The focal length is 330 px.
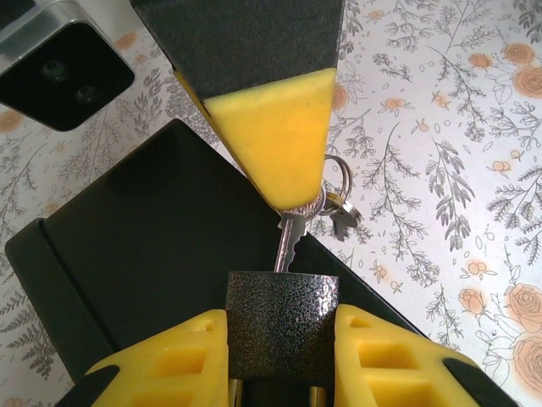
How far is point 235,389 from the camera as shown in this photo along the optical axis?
0.269ft

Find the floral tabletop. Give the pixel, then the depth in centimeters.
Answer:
[449,170], 30.0 centimeters

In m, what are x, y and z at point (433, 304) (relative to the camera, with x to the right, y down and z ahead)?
(0.124, 0.078, 0.255)

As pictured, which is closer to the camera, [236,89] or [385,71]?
[236,89]

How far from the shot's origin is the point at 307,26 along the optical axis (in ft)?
0.269

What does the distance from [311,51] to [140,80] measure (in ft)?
1.297

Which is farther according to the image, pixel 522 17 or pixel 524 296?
pixel 522 17

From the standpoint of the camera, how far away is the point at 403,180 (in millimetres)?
303

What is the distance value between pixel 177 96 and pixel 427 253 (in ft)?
1.046

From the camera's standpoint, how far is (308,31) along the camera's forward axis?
82 mm

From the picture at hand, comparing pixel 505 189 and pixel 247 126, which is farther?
pixel 505 189

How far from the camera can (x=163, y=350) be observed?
70 millimetres

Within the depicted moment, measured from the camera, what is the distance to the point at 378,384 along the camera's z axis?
0.189 ft

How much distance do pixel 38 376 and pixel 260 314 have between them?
0.301 m

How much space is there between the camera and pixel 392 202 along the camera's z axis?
29.5 cm

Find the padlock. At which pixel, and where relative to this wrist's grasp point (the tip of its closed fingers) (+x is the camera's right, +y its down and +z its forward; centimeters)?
[282, 329], offset (0.0, -0.2, -0.9)

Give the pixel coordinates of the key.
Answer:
[290, 242]

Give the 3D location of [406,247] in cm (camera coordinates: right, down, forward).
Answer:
(11.2, 3.6, 27.7)

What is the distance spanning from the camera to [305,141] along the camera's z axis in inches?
3.70

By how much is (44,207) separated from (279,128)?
0.364 m

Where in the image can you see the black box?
[144, 246]
